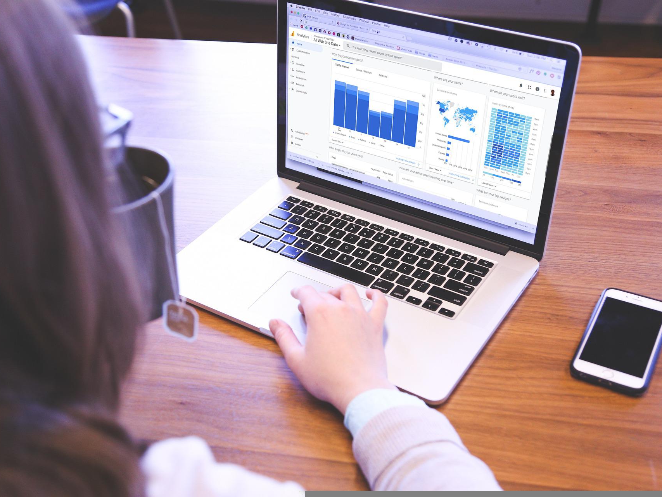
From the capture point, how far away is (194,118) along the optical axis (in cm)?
115

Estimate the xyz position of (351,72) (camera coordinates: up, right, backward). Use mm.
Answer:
(230, 27, -827)

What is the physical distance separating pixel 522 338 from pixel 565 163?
424mm

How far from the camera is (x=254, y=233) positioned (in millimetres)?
871

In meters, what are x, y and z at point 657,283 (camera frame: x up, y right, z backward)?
(-0.04, 0.41, -0.80)

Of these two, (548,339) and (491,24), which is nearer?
(548,339)

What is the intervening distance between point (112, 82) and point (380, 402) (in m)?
0.93

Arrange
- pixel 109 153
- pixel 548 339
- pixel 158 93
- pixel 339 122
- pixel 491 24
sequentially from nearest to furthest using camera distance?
pixel 109 153 → pixel 548 339 → pixel 339 122 → pixel 158 93 → pixel 491 24

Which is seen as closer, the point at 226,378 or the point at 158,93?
the point at 226,378

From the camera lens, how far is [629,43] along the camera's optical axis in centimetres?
310

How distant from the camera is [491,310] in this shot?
2.46 feet

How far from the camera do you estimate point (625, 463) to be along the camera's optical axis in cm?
60

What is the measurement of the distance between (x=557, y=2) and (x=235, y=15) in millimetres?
1695

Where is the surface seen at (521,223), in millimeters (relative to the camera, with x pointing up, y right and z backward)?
(32, 238, -792)

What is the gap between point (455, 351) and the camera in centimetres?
70

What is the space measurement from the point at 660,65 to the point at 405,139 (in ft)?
2.48

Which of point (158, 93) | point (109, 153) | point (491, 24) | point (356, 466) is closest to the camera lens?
point (109, 153)

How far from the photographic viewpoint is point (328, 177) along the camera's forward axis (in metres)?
0.93

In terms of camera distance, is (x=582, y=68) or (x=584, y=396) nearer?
(x=584, y=396)

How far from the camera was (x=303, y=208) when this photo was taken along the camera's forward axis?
911 millimetres

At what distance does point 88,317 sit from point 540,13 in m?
3.38

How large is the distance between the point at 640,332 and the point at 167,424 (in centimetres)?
53

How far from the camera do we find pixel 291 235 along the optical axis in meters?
0.87
